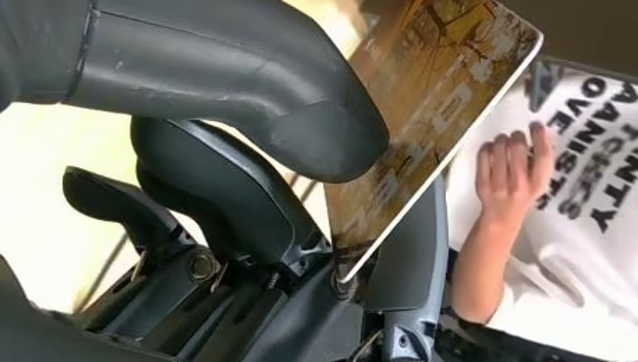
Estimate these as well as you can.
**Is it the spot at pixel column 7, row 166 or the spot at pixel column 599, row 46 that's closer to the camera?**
The spot at pixel column 599, row 46.

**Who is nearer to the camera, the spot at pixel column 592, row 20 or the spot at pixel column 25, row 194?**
The spot at pixel column 592, row 20.

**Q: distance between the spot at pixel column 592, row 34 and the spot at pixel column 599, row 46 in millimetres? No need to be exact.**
10 mm.

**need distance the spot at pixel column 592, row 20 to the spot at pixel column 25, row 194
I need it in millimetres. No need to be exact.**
313 mm.

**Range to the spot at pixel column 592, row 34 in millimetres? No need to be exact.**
292 mm.

